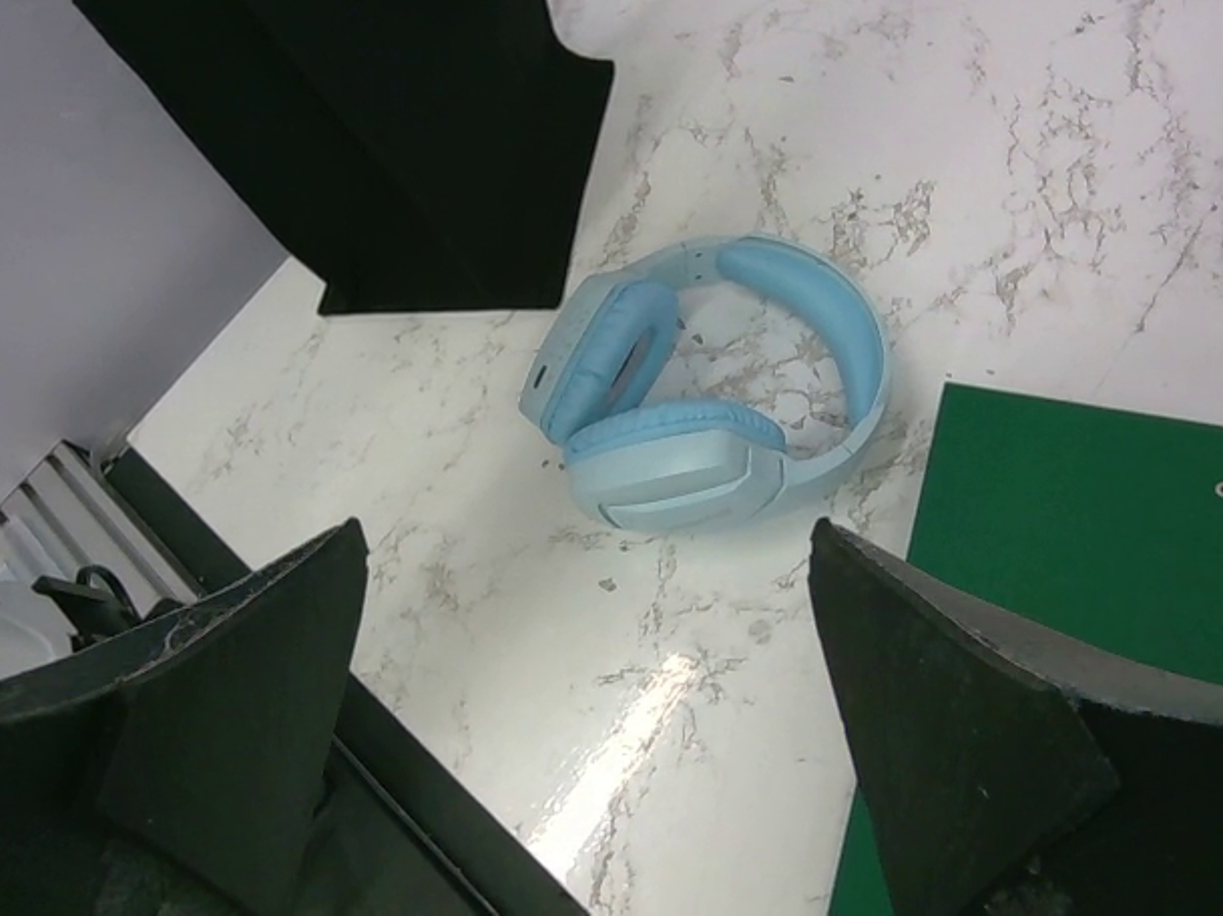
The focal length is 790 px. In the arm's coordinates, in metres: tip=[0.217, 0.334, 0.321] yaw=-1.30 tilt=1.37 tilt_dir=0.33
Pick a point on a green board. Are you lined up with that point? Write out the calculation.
Green board: pixel (1047, 495)
Going straight down, the gripper lands at: (764, 745)
Gap right in the image ~ 0.145 m
Gap up in the image ~ 0.092 m
Image right, in the arm's axes = (cos(yaw), sin(yaw)) = (cos(-1.30), sin(-1.30)) = (0.267, -0.964)
Image up, in the arm's axes = (-sin(yaw), cos(yaw)) = (0.964, 0.267)
Move = gap right * image right + gap up * image up = 0.145 * (0.267, -0.964) + 0.092 * (0.964, 0.267) = (0.127, -0.115) m
New position = tip + move = (0.217, 0.334) + (0.127, -0.115) = (0.344, 0.219) m
Length of the move = sqrt(0.127**2 + (-0.115)**2) = 0.171 m
Lined up (within 0.02 m)? 0.171 >= 0.02, so no
